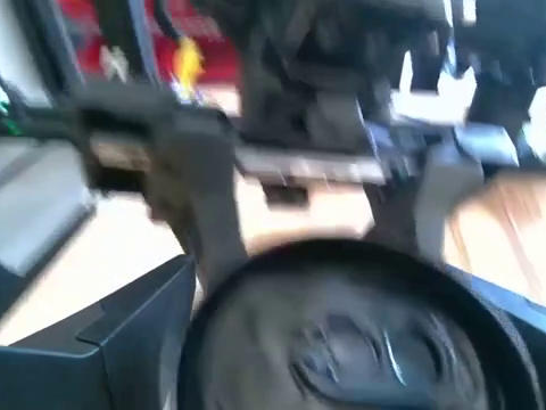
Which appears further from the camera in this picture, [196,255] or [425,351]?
[196,255]

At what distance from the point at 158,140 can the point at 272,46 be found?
2.42 inches

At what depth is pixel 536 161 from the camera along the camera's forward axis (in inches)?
14.01

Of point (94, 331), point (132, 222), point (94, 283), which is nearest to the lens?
point (94, 331)

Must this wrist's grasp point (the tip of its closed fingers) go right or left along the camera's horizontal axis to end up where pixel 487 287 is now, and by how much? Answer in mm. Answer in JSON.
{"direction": "right", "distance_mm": 37}

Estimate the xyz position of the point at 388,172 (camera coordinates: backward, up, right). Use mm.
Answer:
(-162, 14, 50)

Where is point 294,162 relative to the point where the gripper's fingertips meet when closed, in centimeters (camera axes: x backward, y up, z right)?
(-4.5, 3.6, -0.1)

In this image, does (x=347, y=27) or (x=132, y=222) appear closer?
(x=347, y=27)

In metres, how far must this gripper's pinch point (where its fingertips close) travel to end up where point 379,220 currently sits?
0.072

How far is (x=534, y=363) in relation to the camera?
0.061 metres

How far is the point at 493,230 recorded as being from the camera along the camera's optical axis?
0.983 ft

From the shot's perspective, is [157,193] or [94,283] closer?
[157,193]

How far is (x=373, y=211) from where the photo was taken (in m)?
0.179

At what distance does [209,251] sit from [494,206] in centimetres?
29.6

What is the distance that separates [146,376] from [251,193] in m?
0.280

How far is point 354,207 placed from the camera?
1.071ft

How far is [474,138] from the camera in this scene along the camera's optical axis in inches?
6.24

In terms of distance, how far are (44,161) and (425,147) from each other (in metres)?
0.408

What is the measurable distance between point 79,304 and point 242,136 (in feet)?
0.620

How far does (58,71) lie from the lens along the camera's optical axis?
2.239m

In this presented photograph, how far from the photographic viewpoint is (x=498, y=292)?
78mm

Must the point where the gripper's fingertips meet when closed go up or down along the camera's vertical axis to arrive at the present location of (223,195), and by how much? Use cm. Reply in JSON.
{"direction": "up", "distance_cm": 2.2}

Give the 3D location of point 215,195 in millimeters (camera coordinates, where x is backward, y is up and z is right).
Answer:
(-125, 3, -19)

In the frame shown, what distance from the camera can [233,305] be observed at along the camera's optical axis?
0.087m

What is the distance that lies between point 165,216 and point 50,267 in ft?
0.616

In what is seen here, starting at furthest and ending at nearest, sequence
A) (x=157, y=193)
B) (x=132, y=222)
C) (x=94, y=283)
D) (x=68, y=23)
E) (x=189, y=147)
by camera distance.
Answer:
(x=68, y=23)
(x=132, y=222)
(x=94, y=283)
(x=157, y=193)
(x=189, y=147)

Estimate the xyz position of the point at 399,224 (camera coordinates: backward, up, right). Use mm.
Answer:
(-150, -8, 51)
